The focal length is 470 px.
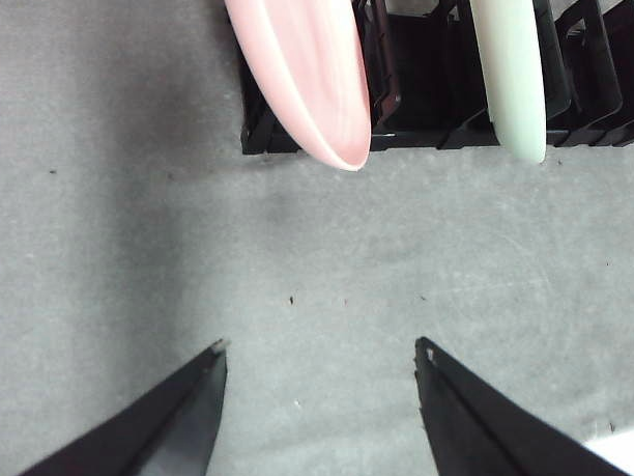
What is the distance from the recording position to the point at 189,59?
356 mm

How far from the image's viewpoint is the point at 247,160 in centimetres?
35.7

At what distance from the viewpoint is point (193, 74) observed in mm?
356

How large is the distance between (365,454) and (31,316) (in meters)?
0.244

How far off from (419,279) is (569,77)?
22.8cm

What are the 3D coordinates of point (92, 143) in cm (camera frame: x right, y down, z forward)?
(-15.2, -6.4, 32.4)

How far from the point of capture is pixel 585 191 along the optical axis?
45.9cm

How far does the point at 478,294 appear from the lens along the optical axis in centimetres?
39.9

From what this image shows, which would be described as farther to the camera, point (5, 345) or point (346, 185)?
point (346, 185)

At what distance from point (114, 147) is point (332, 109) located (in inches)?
6.09

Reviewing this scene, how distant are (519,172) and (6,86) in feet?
1.356

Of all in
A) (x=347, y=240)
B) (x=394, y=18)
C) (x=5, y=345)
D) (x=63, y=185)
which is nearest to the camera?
(x=5, y=345)

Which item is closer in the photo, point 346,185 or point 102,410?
point 102,410

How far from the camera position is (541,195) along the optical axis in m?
0.441

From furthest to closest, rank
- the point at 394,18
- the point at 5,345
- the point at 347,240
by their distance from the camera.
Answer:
the point at 394,18 > the point at 347,240 > the point at 5,345

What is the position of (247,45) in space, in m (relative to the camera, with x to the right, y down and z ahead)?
(-0.033, -0.091, 0.225)

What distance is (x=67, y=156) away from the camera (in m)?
0.317

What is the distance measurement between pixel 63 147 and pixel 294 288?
0.603ft

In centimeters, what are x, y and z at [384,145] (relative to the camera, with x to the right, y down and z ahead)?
(5.6, -7.6, 38.9)

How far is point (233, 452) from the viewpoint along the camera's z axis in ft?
1.041

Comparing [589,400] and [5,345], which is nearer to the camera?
[5,345]

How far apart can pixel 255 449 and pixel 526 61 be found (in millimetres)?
302

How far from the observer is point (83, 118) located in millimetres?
325
